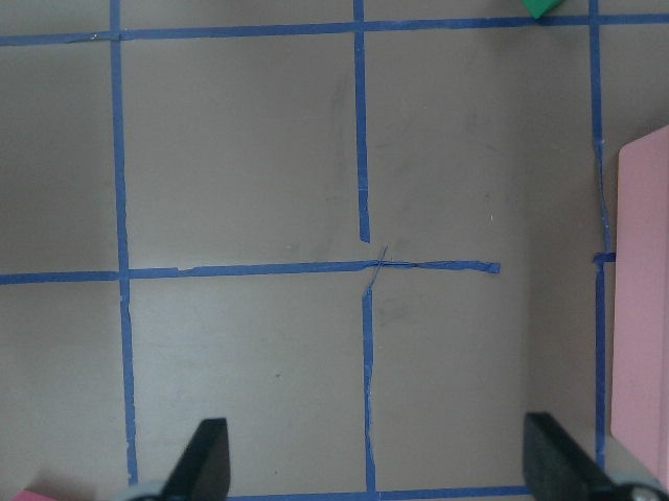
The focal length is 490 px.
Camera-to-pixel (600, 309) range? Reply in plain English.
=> It's 494 millimeters away.
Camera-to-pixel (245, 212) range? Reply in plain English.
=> It's 489 millimeters away.
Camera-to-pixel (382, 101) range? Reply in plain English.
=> It's 486 millimeters away.
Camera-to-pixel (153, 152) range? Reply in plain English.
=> It's 486 millimeters away.
